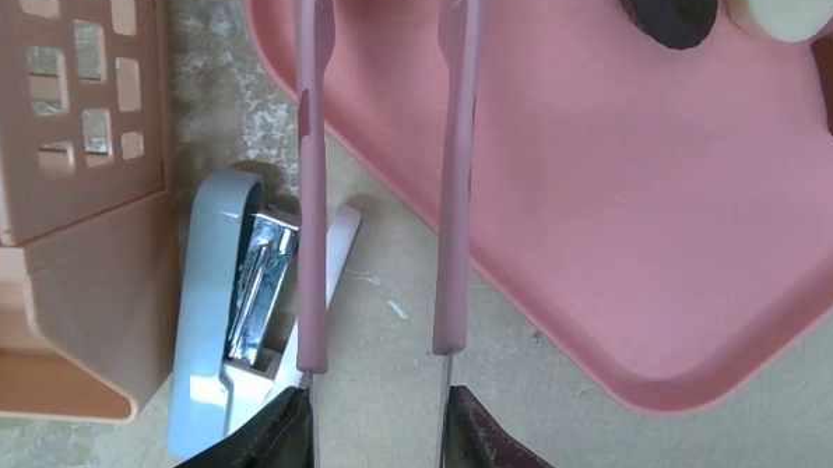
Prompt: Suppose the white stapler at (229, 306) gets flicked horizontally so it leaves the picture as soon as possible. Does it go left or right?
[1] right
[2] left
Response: 2

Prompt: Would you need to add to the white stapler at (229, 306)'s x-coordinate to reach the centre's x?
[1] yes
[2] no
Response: 1

